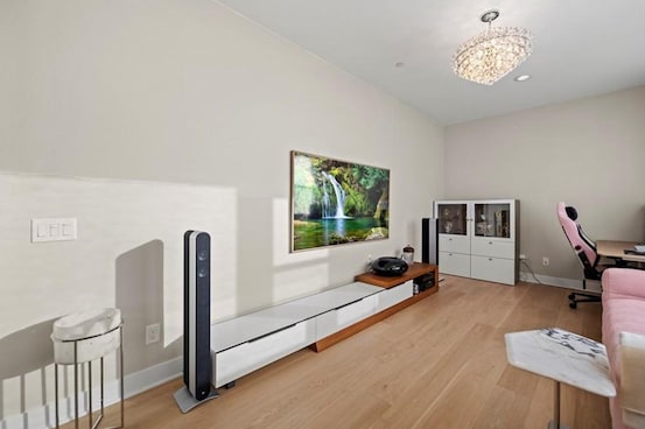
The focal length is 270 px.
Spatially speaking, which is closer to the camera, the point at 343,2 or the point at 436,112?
the point at 343,2

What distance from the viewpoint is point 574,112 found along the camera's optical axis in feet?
12.1

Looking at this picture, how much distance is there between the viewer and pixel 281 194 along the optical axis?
94.7 inches

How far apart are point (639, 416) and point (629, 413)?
24mm

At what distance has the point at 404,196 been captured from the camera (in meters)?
3.96

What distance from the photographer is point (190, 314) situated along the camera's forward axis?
1600 millimetres

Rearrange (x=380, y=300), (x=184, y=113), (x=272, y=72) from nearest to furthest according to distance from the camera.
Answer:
(x=184, y=113) → (x=272, y=72) → (x=380, y=300)

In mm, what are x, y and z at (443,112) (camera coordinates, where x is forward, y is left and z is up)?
(4288, -1935, 1630)

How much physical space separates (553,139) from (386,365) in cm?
407

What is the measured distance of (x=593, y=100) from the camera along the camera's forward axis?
11.7 feet

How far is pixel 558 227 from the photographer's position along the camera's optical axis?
12.8ft

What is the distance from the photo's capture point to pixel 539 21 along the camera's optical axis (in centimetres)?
211

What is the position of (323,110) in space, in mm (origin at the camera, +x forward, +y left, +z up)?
(2760, -12, 1067)

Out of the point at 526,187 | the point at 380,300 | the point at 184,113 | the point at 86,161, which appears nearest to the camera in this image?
the point at 86,161

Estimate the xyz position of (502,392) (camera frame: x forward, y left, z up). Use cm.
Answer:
(170, -111, -110)

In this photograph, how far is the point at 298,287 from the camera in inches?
101

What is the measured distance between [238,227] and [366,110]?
7.06 feet

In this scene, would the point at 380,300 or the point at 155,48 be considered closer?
the point at 155,48

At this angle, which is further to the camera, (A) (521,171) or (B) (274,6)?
(A) (521,171)

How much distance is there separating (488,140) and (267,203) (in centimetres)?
404

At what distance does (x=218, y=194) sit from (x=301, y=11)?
1543 mm

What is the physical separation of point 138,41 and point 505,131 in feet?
15.9

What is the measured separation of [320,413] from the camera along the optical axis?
1547 millimetres
